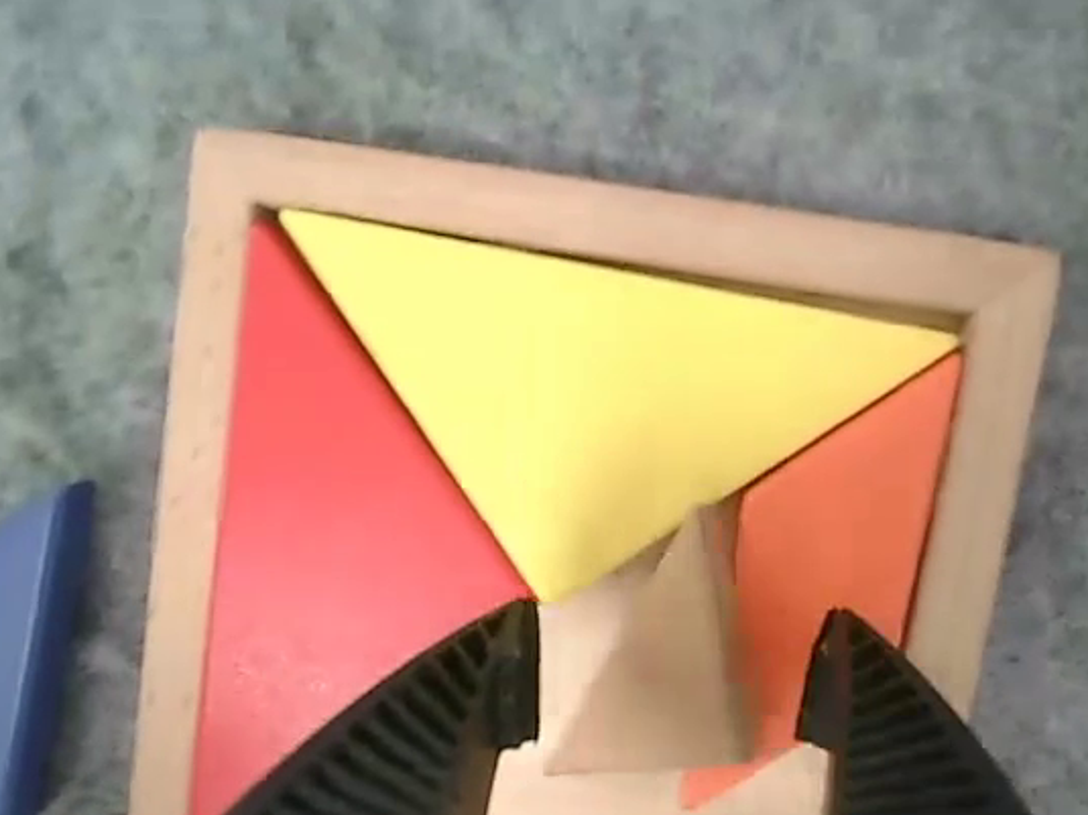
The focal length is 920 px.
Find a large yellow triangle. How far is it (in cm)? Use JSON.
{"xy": [592, 397], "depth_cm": 13.2}
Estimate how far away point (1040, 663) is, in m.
0.14
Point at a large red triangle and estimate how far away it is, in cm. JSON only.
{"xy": [338, 529], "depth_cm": 13.8}
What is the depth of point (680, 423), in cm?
13.1
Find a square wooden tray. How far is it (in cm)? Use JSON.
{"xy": [613, 214], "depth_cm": 12.9}
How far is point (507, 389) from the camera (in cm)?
13.3
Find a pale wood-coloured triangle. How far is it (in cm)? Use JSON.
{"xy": [643, 681], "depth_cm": 14.0}
